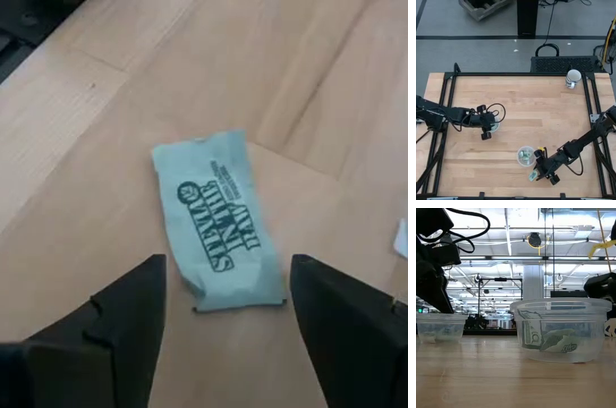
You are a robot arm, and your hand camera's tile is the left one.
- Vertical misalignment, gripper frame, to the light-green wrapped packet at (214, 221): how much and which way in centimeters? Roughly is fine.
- up 1 centimeter
